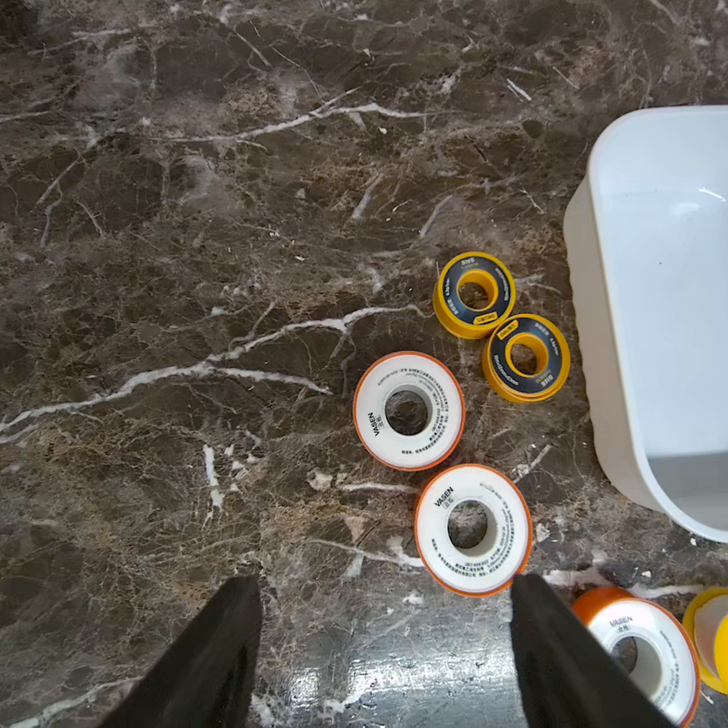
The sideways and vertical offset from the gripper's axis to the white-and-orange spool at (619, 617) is 14.0 centimetres right and 14.5 centimetres down.
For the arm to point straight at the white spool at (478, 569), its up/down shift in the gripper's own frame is 12.6 centimetres down.
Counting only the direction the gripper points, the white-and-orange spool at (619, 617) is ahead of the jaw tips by 8.8 centimetres.
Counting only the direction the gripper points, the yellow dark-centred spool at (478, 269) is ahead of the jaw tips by 22.3 centimetres.
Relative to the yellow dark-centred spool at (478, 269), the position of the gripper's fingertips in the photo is lower.
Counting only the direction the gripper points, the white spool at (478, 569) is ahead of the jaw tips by 10.4 centimetres.
